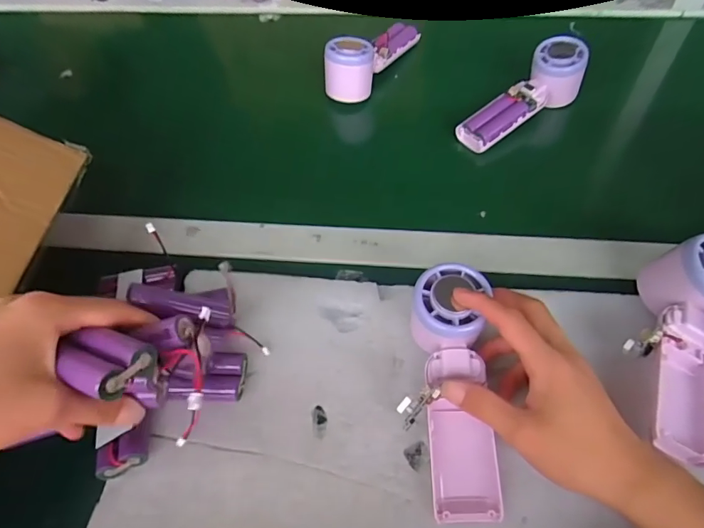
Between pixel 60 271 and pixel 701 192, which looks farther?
pixel 701 192

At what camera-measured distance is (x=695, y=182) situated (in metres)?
0.614

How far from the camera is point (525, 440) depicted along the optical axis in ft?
0.903

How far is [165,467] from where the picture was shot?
0.325 metres

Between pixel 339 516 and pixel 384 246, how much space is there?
8.79 inches

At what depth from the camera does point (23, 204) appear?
1.101ft

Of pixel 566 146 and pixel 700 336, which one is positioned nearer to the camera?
pixel 700 336

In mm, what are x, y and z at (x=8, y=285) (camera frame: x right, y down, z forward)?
(-223, 14, 311)

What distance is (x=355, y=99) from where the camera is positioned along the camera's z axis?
0.547m

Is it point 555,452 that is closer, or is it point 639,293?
point 555,452

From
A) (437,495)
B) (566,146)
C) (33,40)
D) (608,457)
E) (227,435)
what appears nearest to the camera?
(608,457)

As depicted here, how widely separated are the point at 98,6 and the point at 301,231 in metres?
0.557

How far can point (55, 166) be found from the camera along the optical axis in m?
0.362

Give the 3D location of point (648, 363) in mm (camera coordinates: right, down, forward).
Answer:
(210, 70, 317)

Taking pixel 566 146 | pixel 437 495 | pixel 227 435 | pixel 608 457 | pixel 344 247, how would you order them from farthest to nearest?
pixel 566 146 > pixel 344 247 > pixel 227 435 > pixel 437 495 > pixel 608 457

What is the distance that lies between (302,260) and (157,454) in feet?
0.629

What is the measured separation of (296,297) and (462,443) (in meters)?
0.175

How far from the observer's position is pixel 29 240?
1.083ft

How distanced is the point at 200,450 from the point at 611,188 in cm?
73.4

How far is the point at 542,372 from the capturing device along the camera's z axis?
273 mm

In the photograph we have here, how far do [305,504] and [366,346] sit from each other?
0.117 meters

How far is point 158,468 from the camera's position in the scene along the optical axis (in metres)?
0.326

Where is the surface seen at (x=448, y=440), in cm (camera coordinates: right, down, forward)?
(6.5, 11.8, 30.7)
